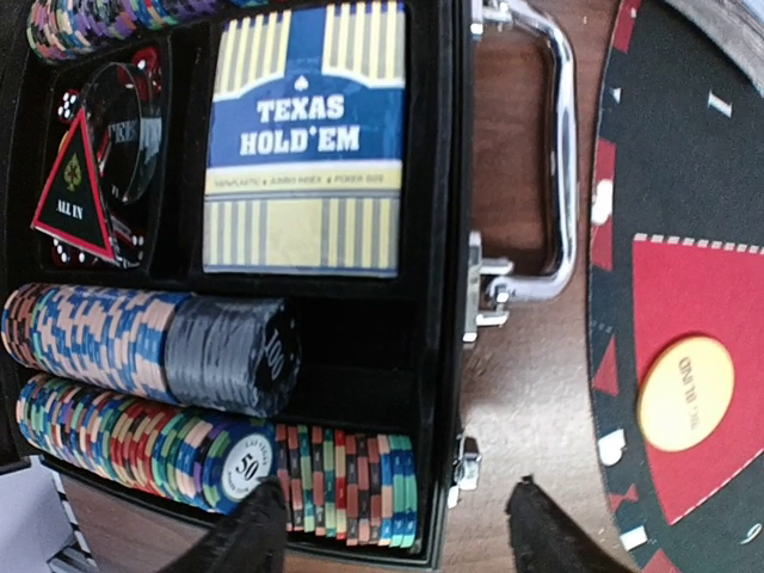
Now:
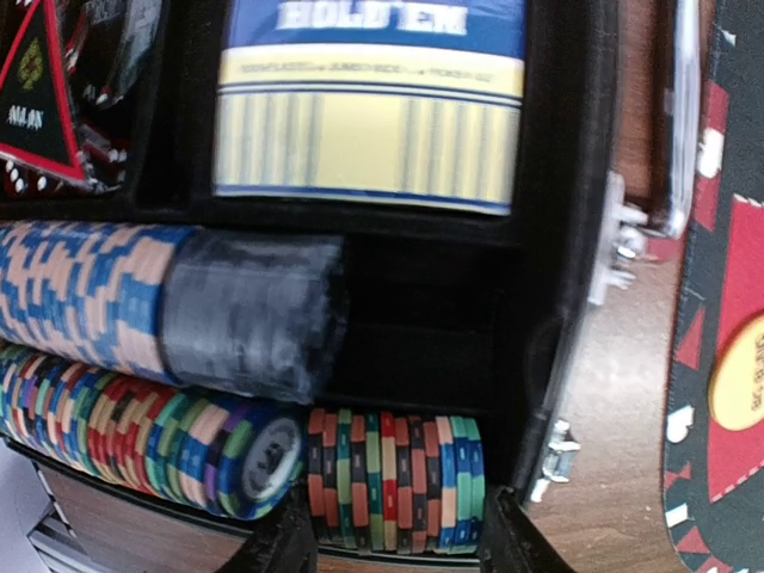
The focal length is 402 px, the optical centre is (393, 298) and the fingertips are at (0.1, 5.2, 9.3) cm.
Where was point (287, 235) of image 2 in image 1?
[247, 299]
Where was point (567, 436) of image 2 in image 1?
[468, 448]
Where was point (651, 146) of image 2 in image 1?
[541, 205]
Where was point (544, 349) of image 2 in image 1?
[429, 375]
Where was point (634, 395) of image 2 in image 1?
[559, 422]
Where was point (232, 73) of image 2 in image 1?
[211, 187]
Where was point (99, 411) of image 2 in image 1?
[120, 425]
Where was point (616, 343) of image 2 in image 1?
[532, 376]
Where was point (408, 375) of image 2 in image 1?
[347, 402]
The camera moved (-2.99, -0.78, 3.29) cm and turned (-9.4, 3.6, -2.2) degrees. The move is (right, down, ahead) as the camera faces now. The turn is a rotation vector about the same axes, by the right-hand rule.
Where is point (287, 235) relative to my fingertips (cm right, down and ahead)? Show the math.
Match in image 1: (247, 299)
Lens distortion: too large to triangulate
Depth by eye ~ 8.4 cm
Right of the camera = (x - centre x) * depth / focal length = (287 - 393) * 8.4 / 402 = -2.2 cm
Down from the camera = (y - centre y) * depth / focal length = (235 - 298) * 8.4 / 402 = -1.3 cm
Offset = (right, down, depth) - fingertips = (-2.2, -1.3, 8.4) - (0.1, 5.2, 9.3) = (-2.3, -6.5, -0.9) cm
Would closing now pinch that exact spot? no
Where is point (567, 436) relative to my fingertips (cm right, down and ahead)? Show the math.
Match in image 1: (468, 448)
Lens distortion: too large to triangulate
Depth by eye ~ 9.4 cm
Right of the camera ~ 4.5 cm
Down from the camera ~ 3.6 cm
Offset = (right, down, depth) - fingertips = (4.5, 3.6, 9.4) - (0.1, 5.2, 9.3) = (4.4, -1.6, 0.1) cm
Would closing now pinch that exact spot? maybe
